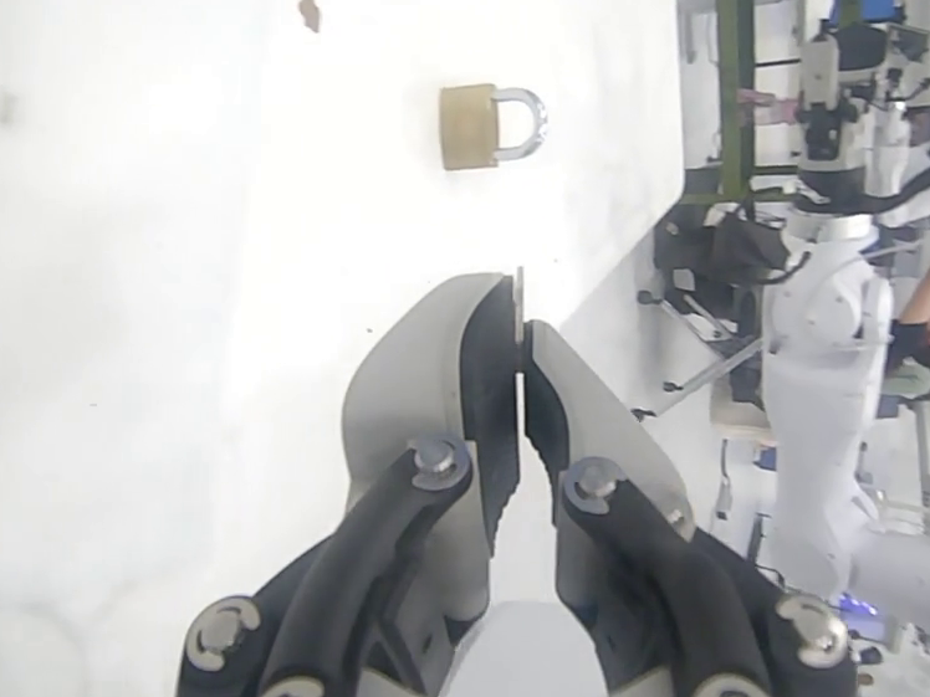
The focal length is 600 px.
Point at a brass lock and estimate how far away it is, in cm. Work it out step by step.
Pixel: (471, 124)
Opposite edges: (490, 85), (496, 165)
Apparent size = sqrt((496 - 490)**2 + (165 - 85)**2) = 80 px
Actual size ~ 4.3 cm
Distance = focal length * actual size / apparent size = 600 * 4.3 / 80 = 32.2 cm
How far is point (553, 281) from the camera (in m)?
0.469
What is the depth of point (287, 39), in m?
0.240
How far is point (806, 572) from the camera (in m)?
0.591
